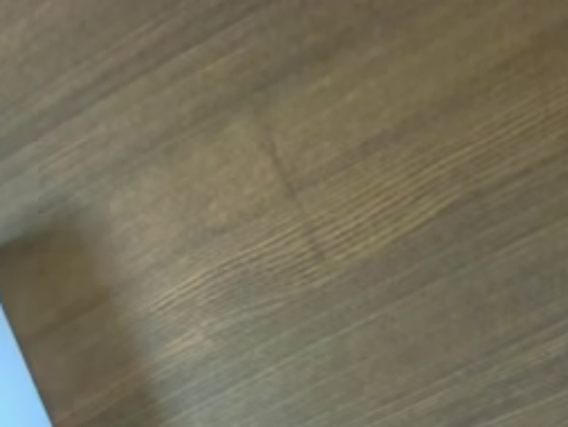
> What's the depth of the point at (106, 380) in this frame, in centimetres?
38.9 cm.
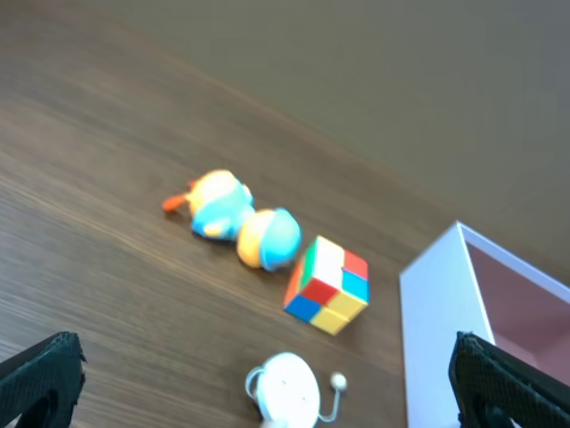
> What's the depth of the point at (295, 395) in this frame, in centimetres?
25.3 cm.
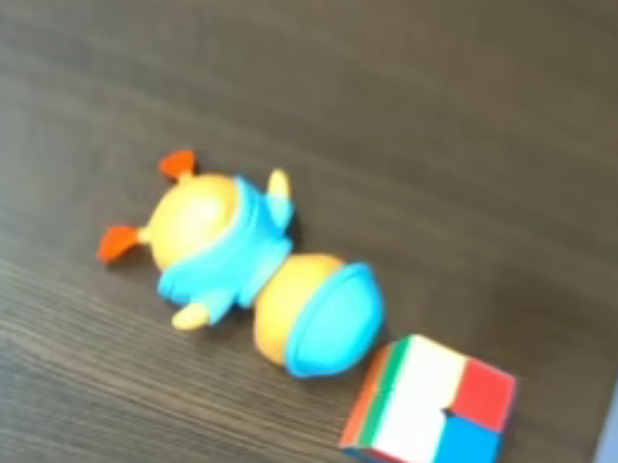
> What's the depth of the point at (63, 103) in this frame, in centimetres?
35.8 cm.
